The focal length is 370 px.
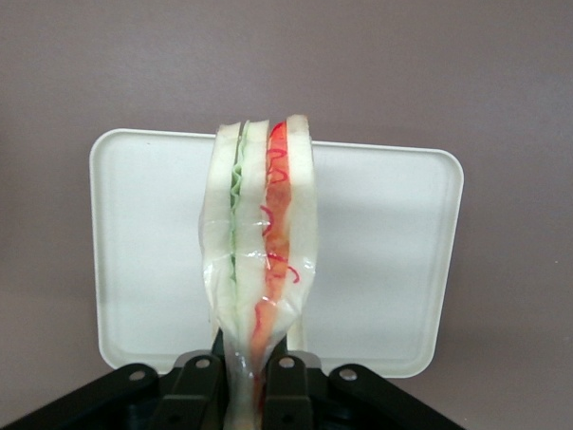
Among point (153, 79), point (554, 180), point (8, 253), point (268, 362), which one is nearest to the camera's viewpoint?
point (268, 362)

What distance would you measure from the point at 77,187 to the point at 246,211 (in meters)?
0.30

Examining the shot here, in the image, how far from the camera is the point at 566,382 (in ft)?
1.50

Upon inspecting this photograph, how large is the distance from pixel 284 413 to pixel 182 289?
333mm

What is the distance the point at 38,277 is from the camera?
386mm

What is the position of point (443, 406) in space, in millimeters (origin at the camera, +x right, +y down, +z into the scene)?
(195, 238, 454)

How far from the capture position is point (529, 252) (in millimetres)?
419

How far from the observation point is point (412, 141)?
15.06 inches

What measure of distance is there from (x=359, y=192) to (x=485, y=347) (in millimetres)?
251

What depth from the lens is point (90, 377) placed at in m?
0.41

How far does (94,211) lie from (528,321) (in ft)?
1.66

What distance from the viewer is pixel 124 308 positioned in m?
0.40

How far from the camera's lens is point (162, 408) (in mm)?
89

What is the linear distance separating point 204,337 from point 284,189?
0.32 m

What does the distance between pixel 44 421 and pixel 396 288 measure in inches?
14.76

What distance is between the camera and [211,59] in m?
0.35

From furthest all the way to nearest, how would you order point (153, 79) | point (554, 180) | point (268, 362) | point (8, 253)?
point (554, 180)
point (8, 253)
point (153, 79)
point (268, 362)

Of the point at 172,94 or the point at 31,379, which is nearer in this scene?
the point at 172,94

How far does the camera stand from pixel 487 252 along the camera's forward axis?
41.5cm

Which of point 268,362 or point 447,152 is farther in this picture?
point 447,152

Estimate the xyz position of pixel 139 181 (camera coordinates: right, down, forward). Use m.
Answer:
(-0.149, -0.034, 0.371)

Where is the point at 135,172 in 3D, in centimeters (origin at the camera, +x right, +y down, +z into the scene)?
(-15.3, -4.3, 36.9)

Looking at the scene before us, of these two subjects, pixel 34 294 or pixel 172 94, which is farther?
pixel 34 294
